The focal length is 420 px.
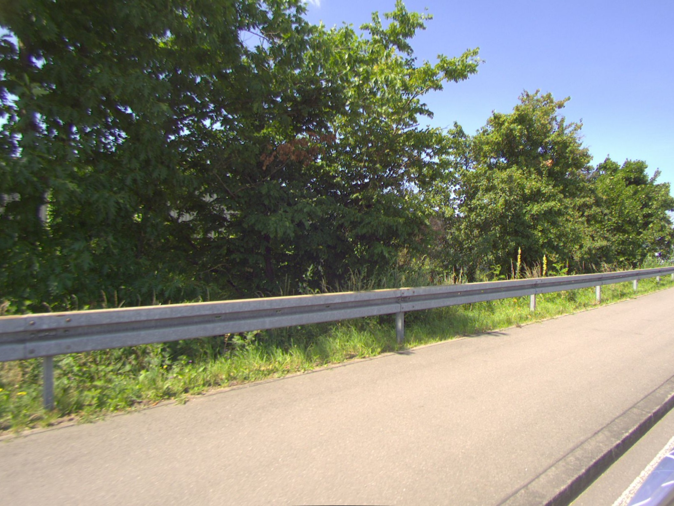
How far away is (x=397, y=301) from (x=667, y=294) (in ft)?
38.4

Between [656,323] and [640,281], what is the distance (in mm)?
8931

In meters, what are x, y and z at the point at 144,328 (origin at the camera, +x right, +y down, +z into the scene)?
(-9.10, 3.42, 19.94)

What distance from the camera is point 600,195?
19.8 m

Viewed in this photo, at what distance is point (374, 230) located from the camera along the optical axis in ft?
29.7

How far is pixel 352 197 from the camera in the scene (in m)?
10.3

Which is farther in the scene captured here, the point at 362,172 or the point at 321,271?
the point at 321,271

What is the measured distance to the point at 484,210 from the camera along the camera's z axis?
40.6ft

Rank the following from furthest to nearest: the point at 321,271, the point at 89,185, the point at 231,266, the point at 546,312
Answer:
the point at 321,271 > the point at 231,266 > the point at 546,312 > the point at 89,185

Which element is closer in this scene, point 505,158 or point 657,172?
point 505,158

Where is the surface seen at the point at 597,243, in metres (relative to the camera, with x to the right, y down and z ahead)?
(11.65, -0.40, 18.53)

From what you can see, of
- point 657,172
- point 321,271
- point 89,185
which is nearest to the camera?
point 89,185

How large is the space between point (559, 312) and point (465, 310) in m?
1.90

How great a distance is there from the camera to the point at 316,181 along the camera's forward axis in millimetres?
10277

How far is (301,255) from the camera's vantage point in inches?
419

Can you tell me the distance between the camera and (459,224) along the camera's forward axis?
14.6 m

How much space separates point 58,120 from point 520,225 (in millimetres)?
12232

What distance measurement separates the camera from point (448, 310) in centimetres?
785

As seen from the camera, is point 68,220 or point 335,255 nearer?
point 68,220

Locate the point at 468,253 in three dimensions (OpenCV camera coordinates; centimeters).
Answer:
(444, 0, 1408)

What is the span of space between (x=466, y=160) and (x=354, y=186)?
5212 mm

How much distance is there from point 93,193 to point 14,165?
2.66 ft

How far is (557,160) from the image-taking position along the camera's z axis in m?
14.6
